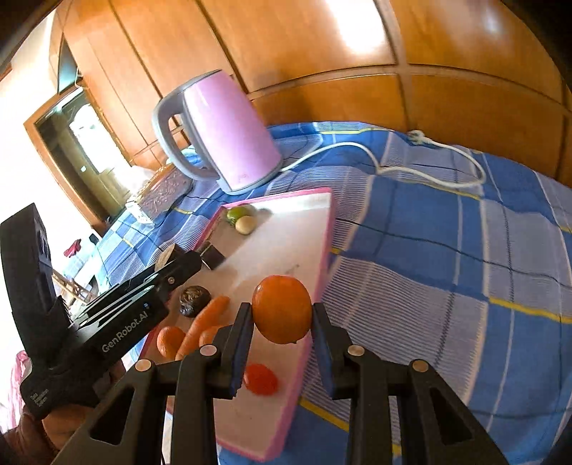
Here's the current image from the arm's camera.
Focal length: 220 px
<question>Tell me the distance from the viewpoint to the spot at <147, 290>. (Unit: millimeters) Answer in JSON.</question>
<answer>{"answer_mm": 98}</answer>
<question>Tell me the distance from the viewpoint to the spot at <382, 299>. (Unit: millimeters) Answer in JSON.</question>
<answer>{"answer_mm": 190}</answer>
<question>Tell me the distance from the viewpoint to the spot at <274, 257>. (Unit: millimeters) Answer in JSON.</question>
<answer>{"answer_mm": 268}</answer>
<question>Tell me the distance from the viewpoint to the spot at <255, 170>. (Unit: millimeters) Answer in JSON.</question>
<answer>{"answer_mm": 384}</answer>
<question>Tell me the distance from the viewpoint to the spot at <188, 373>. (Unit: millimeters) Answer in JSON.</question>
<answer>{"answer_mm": 63}</answer>
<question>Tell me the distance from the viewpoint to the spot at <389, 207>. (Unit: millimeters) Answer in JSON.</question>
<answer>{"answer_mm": 257}</answer>
